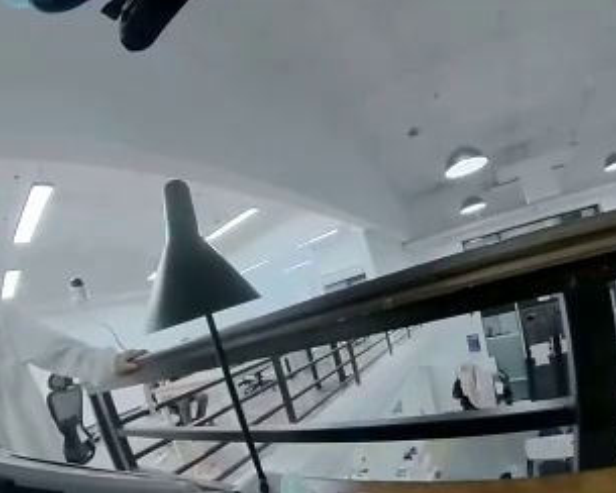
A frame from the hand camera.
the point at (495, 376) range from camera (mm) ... 5825
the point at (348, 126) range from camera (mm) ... 4196
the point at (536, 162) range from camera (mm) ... 5053
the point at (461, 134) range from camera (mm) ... 4838
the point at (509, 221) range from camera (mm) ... 5825
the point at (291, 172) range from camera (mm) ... 3044
